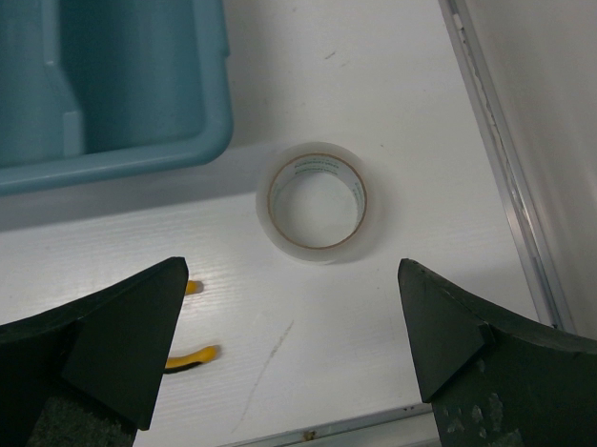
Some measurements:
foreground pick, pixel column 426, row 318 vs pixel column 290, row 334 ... pixel column 426, row 318
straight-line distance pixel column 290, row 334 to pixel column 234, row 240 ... 0.096 metres
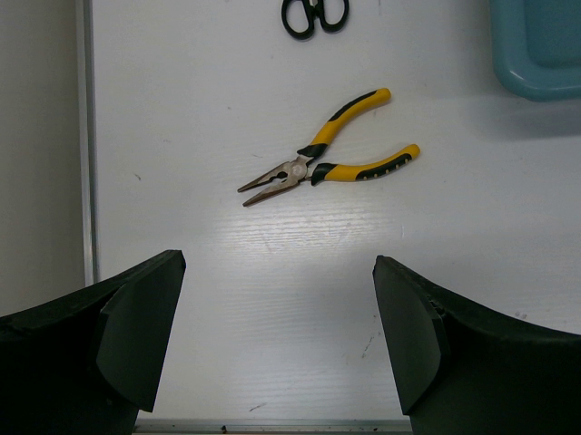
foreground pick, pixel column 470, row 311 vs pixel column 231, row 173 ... pixel column 470, row 311
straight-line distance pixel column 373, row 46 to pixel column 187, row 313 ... 0.306 metres
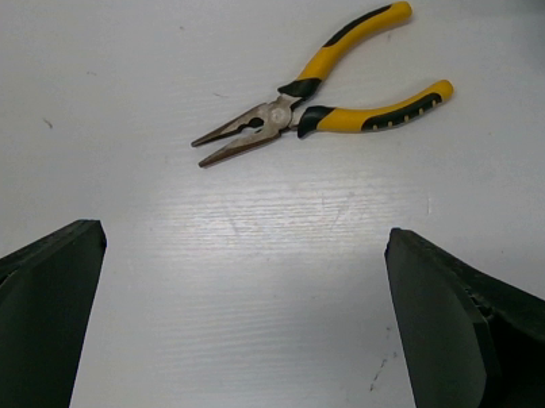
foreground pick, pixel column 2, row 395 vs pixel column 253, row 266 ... pixel column 2, row 395
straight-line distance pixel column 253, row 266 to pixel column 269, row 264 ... 0.011 metres
